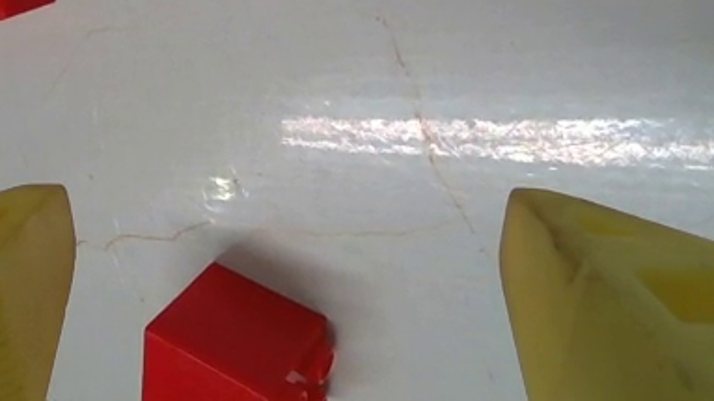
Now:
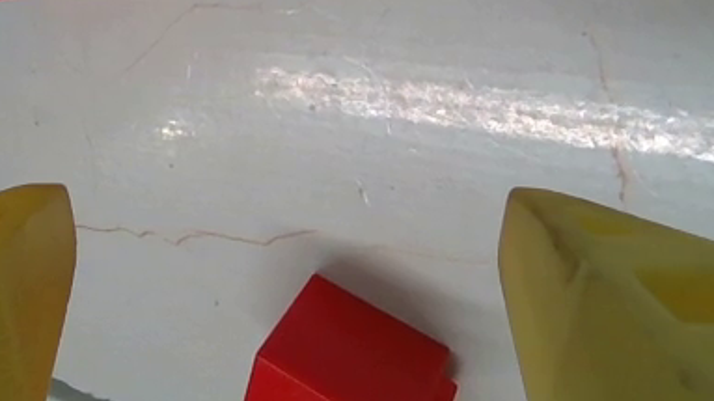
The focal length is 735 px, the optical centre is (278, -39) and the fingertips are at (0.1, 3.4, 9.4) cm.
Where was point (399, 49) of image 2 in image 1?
[245, 50]
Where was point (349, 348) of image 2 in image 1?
[232, 321]
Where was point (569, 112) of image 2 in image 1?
[378, 87]
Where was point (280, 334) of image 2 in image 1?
[171, 312]
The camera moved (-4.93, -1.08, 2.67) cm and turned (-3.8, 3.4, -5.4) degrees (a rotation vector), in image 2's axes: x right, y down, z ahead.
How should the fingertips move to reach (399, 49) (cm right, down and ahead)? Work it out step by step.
Same point in image 1: (245, 50)
Lens distortion: small
Corrected for the turn = (245, 50) rotated by (3.8, -3.4, 5.4) degrees = (196, -4)
Shift in x = 196 - 399 = -203 px
Pixels from centre = 196 - 278 = -82 px
Depth = (focal length * move right - pixels from centre * move ahead) / shift = (735 * (-4.93) - (-82) * 2.67) / (-203) = (-3623.55 - (-218.94)) / (-203) = -3404.61 / (-203) = 16.8 cm
Right of the camera = (x - centre x) * depth / focal length = (399 - 278) * 16.8 / 735 = 2.8 cm
Down from the camera = (y - centre y) * depth / focal length = (49 - (-39)) * 16.8 / 735 = 2.0 cm
From the fingertips = (right, down, depth) - fingertips = (2.8, 2.0, 16.8) - (0.1, 3.4, 9.4) = (2.7, -1.4, 7.4) cm
Would closing now pinch that exact spot? no
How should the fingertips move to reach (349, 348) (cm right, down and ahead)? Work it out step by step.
Same point in image 1: (232, 321)
Lens distortion: small
Corrected for the turn = (232, 321) rotated by (3.8, -3.4, 5.4) degrees = (159, 257)
Shift in x = 159 - 349 = -190 px
Pixels from centre = 159 - 278 = -119 px
Depth = (focal length * move right - pixels from centre * move ahead) / shift = (735 * (-4.93) - (-119) * 2.67) / (-190) = (-3623.55 - (-317.73)) / (-190) = -3305.82 / (-190) = 17.4 cm
Right of the camera = (x - centre x) * depth / focal length = (349 - 278) * 17.4 / 735 = 1.7 cm
Down from the camera = (y - centre y) * depth / focal length = (348 - (-39)) * 17.4 / 735 = 9.2 cm
From the fingertips = (right, down, depth) - fingertips = (1.7, 9.2, 17.4) - (0.1, 3.4, 9.4) = (1.6, 5.8, 8.0) cm
Would closing now pinch that exact spot? no
